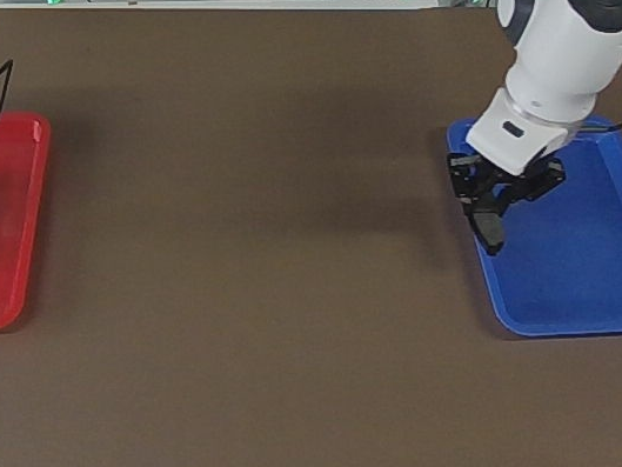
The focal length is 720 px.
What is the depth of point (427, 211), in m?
1.019
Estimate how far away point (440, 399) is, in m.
0.868
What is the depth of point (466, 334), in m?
0.918
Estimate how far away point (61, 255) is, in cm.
96.8
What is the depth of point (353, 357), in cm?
89.6
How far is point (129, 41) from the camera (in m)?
1.200
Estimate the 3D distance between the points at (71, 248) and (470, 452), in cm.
55.6
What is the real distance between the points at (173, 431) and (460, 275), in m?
0.425
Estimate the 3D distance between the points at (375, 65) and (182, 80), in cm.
31.5
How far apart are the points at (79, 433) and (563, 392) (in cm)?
58.2
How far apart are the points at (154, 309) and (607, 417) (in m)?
0.561
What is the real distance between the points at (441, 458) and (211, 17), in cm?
76.3
